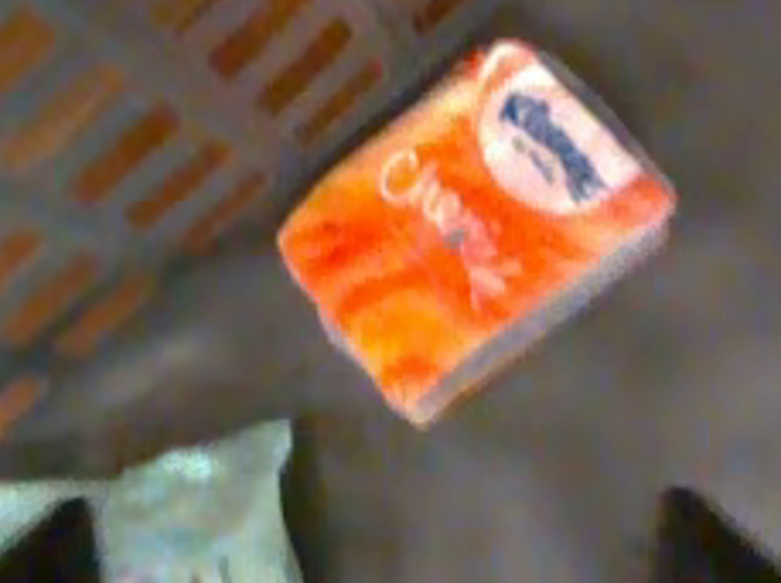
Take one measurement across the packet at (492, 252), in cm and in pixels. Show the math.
Real span ≈ 5.6 cm
Edge pixels: (389, 127), (554, 327)
Span in pixels = √((554 - 389)² + (327 - 127)²) = 259 px
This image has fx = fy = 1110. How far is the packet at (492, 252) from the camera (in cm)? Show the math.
Distance from the camera = focal length × real span / span in pixels = 1110 × 5.6 / 259 = 24.0 cm
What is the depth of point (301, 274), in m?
0.249
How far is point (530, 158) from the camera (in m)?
0.231
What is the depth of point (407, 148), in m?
0.242
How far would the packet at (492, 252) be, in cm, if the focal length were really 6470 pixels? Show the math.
Distance from the camera = focal length × real span / span in pixels = 6470 × 5.6 / 259 = 139.9 cm
